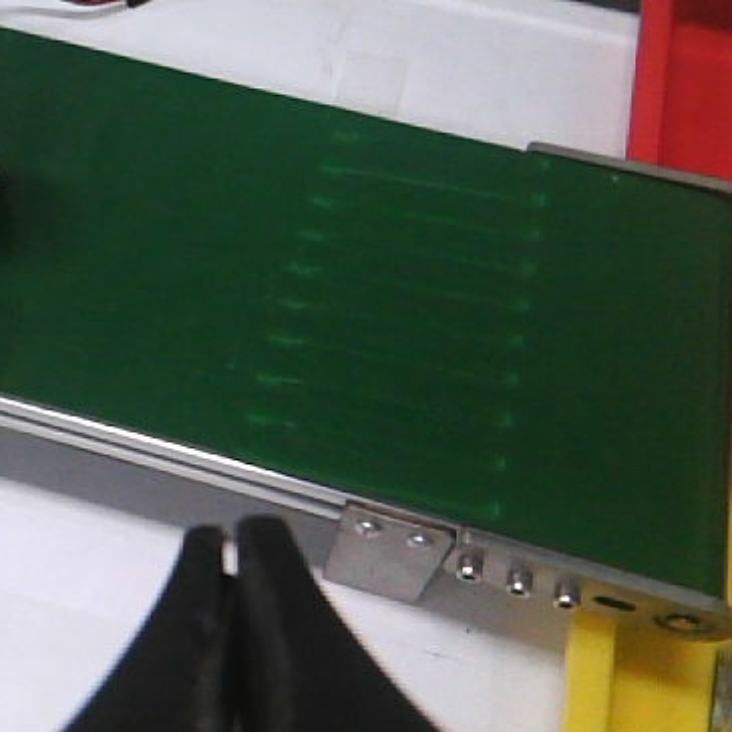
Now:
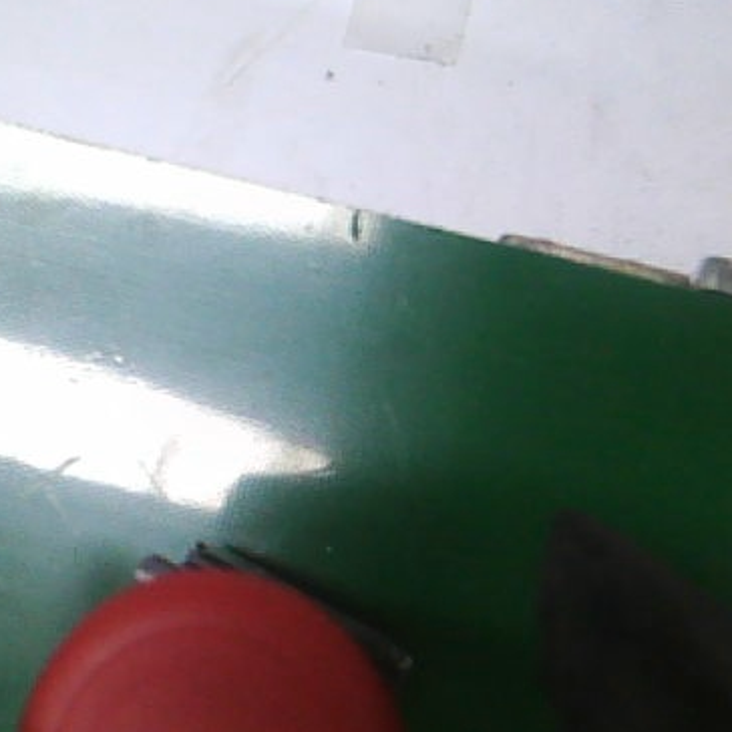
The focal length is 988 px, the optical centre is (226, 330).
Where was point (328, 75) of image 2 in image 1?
hidden
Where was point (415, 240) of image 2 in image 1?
[394, 129]
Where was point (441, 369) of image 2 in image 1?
[410, 180]
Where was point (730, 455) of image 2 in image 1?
[547, 214]
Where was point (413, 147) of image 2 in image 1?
hidden
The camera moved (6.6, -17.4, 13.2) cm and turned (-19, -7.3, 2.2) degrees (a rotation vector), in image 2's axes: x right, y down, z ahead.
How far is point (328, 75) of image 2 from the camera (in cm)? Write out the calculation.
Same point in image 1: hidden, so can't triangulate
Depth ≈ 26.2 cm
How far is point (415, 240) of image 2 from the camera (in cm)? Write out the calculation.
Same point in image 1: (394, 129)
Lens distortion: small
Corrected for the turn = (394, 129) rotated by (19, 7.3, -2.2) degrees = (546, -277)
Disparity in y = -277 - 240 = -517 px
Pixels from centre = -277 - 330 = -607 px
Depth = (focal length × move down - pixels from centre × move ahead) / disparity = (988 × (-17.4) - (-607) × 13.2) / (-517) = (-17191.2 - (-8012.4)) / (-517) = -9178.8 / (-517) = 17.8 cm
